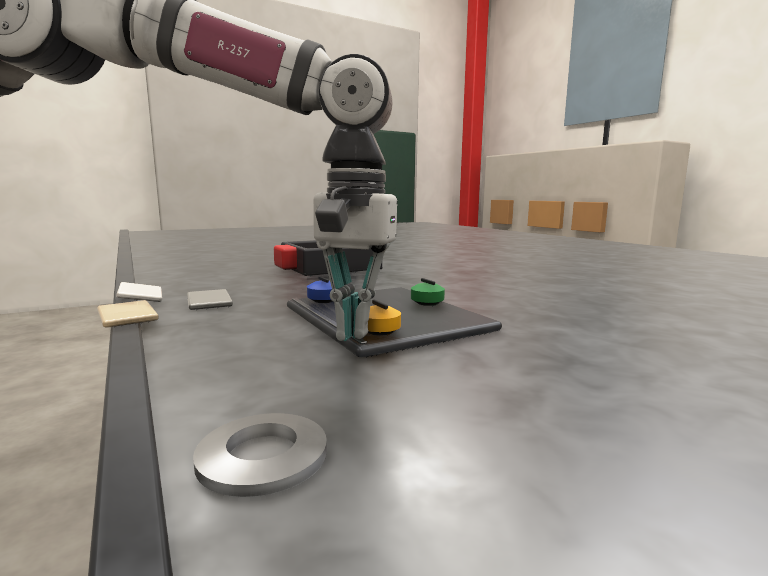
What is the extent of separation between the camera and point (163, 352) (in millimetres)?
514

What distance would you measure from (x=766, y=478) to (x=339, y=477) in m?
0.28

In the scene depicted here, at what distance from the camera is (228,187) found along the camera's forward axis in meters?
4.30

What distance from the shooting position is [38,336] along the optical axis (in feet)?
10.52

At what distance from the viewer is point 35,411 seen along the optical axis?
83.55 inches

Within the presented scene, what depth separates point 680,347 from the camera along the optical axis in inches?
21.38

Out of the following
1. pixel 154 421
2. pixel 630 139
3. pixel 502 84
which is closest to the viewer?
pixel 154 421

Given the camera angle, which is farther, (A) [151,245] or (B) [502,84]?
(B) [502,84]

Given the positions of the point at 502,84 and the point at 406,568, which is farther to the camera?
the point at 502,84

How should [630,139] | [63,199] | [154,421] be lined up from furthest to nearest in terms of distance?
[630,139]
[63,199]
[154,421]

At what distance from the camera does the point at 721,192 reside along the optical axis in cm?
366.3

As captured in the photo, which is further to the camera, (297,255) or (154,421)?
(297,255)

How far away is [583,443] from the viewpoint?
333 mm

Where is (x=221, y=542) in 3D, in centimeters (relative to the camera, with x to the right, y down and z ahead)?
(-8.6, 13.5, 23.7)

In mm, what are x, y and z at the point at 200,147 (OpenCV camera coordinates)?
(-1694, -1297, 4112)

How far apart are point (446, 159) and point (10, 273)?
4.68m

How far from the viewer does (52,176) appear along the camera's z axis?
377.4 centimetres

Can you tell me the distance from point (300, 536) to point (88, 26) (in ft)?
1.67

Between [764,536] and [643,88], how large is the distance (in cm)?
482.5

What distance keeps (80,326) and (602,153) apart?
178.32 inches

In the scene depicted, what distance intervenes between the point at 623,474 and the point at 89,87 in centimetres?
475.4

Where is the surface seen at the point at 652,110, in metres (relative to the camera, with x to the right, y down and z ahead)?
(2.429, -1.606, 4.031)

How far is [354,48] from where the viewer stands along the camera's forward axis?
15.283ft
